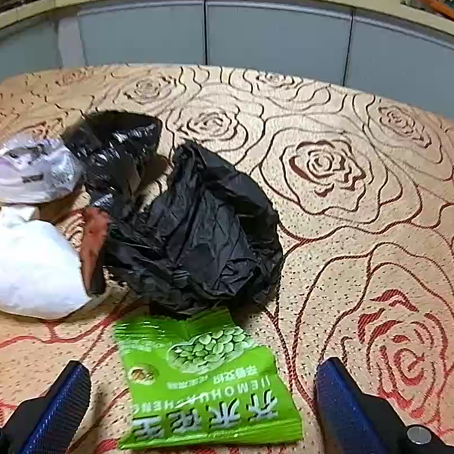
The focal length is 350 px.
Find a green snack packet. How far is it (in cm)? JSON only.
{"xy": [207, 380], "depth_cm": 10.7}
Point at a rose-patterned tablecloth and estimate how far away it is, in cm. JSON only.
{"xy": [406, 221], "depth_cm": 18.7}
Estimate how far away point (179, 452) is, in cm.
11.4
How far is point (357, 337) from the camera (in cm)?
14.0
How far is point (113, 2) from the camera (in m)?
0.690
